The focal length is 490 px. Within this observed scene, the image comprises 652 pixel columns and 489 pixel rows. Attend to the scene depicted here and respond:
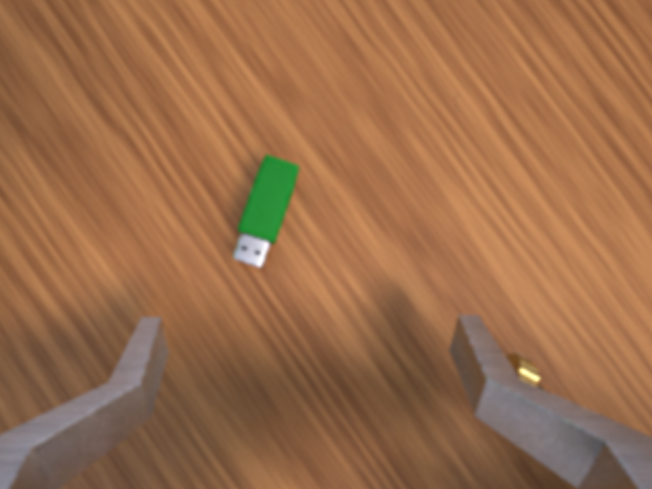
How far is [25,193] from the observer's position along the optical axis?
0.124 metres

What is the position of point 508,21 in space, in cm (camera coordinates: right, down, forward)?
(5.0, -6.2, 14.4)

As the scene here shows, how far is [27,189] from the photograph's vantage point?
124 mm

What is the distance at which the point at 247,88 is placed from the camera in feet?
0.439

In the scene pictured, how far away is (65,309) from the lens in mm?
122

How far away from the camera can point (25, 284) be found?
4.77 inches

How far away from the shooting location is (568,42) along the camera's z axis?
0.145 m

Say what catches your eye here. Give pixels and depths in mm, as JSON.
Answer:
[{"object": "plug", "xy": [265, 210], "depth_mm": 123}]

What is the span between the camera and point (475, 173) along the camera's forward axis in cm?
13.8

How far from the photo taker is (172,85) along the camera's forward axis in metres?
0.132
